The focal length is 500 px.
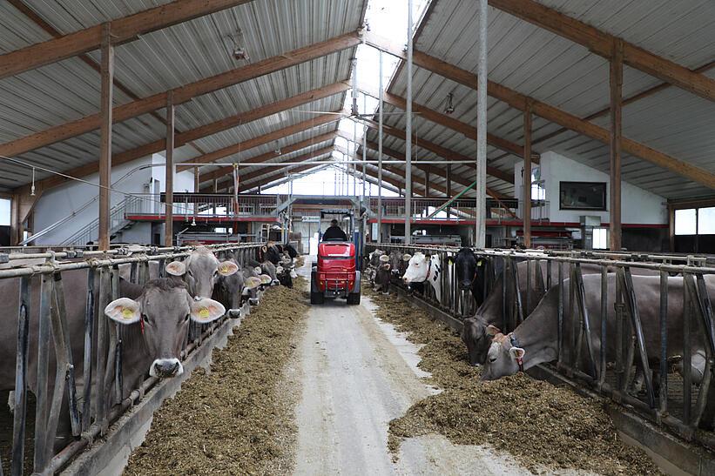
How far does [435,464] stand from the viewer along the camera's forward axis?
361cm

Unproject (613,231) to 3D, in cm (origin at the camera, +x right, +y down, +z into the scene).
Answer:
(792, -22, 1538)

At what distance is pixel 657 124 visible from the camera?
18156 mm

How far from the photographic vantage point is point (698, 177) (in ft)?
62.6

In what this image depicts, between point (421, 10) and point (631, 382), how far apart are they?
16.0 m

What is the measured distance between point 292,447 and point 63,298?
6.58 feet

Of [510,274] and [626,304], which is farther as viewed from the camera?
[510,274]

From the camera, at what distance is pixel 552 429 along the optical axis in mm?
3928

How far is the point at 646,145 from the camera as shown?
1997cm

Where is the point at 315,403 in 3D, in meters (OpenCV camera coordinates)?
(-0.42, 1.67, 5.01)

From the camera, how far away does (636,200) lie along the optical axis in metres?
25.8

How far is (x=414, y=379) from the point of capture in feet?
19.2

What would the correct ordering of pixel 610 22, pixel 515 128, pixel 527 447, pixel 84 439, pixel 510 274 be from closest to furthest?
pixel 84 439 < pixel 527 447 < pixel 510 274 < pixel 610 22 < pixel 515 128

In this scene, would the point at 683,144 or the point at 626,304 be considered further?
the point at 683,144

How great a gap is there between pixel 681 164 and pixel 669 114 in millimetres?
3361

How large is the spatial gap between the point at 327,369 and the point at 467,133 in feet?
71.1

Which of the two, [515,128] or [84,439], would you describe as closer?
[84,439]

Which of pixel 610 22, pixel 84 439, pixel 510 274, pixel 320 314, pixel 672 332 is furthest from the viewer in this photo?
pixel 610 22

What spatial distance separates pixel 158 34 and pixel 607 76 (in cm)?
1444

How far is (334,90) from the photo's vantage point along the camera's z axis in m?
25.4

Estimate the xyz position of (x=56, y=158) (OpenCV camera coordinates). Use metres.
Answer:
(-12.82, -3.37, 21.16)

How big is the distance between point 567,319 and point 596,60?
1398 centimetres

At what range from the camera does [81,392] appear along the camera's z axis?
3.45 meters
